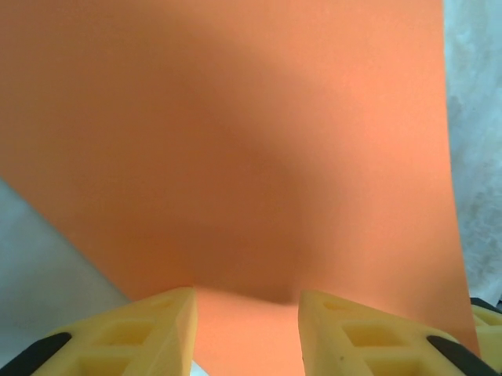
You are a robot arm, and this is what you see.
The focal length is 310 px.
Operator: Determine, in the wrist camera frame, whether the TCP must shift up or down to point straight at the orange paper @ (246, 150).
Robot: up
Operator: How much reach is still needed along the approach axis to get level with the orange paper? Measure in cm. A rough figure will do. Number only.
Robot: 2
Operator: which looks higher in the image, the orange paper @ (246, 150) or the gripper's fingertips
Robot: the orange paper @ (246, 150)
